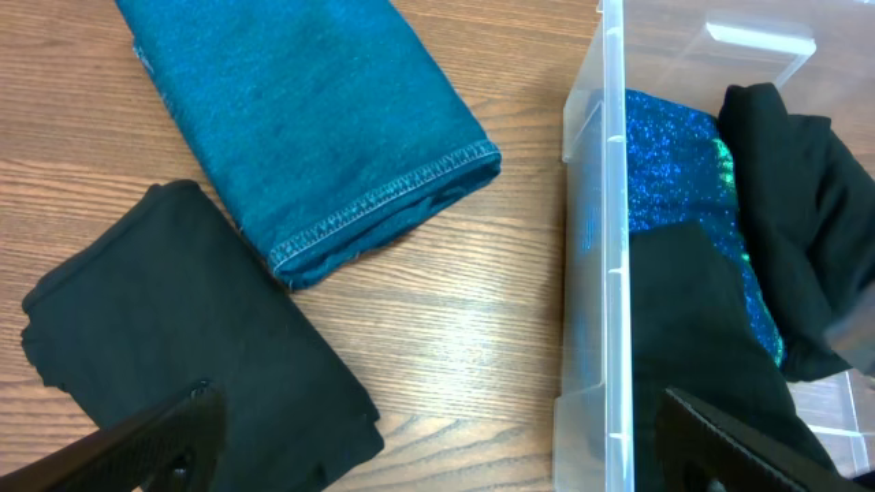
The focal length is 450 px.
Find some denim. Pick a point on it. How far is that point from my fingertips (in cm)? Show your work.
Where the fingertips would meet: at (435, 404), depth ≈ 9.5 cm
Denim: at (342, 145), depth ≈ 31.7 cm
Forward = object depth - fingertip depth = 31.7 - 9.5 = 22.2 cm
Right of the fingertips ≈ -6.8 cm
Down from the fingertips ≈ -10.6 cm
Total distance = sqrt(forward^2 + right^2 + down^2) = sqrt(22.2^2 + (-6.8)^2 + (-10.6)^2) = 25.5 cm
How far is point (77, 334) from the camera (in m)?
0.282
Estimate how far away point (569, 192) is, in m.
0.386
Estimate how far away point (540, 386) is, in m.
0.339
